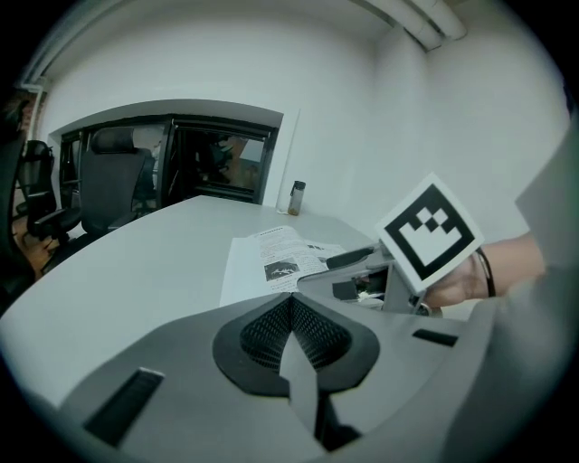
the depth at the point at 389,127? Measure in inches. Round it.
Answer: 24 inches
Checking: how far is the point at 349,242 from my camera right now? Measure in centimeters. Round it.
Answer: 55 centimeters
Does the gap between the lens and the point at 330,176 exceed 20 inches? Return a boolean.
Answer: true
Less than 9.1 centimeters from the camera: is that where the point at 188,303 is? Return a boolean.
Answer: false
